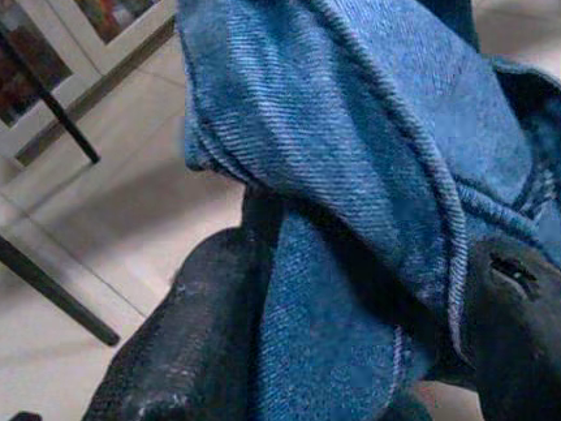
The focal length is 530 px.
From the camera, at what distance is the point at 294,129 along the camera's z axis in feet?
0.26

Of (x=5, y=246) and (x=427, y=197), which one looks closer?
(x=427, y=197)

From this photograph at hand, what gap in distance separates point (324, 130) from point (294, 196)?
12 mm

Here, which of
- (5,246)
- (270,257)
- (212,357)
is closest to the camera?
(212,357)

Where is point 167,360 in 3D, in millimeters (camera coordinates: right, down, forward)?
(-14, 18, 64)

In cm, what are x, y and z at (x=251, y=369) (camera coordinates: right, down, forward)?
(-0.4, 2.4, 8.0)

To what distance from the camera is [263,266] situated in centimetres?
9.1

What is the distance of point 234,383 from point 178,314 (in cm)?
1.2

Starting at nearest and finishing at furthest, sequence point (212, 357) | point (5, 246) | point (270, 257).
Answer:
1. point (212, 357)
2. point (270, 257)
3. point (5, 246)

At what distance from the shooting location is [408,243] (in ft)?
0.28

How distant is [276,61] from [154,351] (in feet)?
0.15

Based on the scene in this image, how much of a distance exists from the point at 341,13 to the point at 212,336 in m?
0.05

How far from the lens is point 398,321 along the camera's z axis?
96mm

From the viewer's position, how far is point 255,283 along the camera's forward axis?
0.287ft

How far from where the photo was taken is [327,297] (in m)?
0.09

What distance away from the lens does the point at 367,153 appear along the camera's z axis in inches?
3.15

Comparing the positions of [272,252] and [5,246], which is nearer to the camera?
[272,252]

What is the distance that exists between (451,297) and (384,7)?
5.3cm

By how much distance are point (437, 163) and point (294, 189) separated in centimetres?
2.2

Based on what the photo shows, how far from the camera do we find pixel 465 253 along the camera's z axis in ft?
0.28

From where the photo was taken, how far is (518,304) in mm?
73

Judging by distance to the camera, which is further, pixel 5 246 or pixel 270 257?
pixel 5 246

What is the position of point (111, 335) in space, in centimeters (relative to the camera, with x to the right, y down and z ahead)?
(-32.0, 23.8, 101.9)
